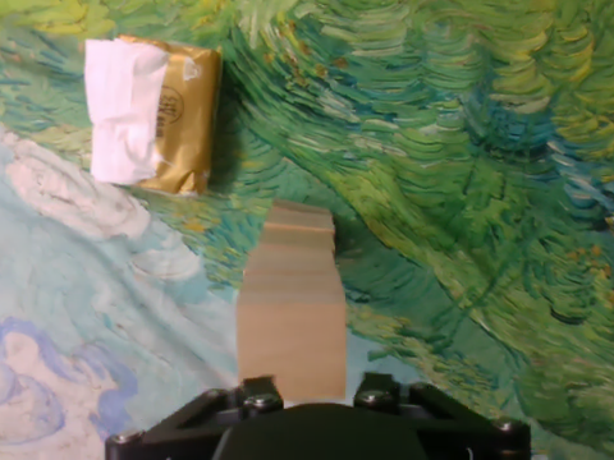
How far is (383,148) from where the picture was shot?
23.07 inches

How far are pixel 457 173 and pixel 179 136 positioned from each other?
11.00 inches

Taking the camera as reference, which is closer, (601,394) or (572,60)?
(572,60)

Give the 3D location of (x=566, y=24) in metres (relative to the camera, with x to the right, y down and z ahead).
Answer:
(0.257, -0.204, 0.565)

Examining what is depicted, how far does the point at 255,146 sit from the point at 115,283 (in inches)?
8.02

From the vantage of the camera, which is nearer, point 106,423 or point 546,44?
point 546,44

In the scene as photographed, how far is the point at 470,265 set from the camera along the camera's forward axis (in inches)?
24.03

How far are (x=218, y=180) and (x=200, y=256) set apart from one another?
82 millimetres

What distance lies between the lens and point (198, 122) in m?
0.526

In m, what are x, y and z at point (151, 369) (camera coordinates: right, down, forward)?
(-0.167, 0.150, 0.631)

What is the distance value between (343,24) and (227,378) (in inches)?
15.30

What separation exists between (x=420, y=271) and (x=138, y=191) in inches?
11.93

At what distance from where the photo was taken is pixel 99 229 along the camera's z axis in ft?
1.964

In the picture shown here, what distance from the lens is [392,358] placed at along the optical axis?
631 mm

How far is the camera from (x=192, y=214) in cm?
59.6

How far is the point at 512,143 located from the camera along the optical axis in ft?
1.926

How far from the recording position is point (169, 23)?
560 mm

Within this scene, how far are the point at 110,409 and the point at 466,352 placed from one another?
0.392 metres

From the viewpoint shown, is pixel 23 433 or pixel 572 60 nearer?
pixel 572 60

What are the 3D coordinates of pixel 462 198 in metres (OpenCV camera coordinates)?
(0.162, -0.033, 0.597)

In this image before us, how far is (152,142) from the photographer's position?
1.718 feet
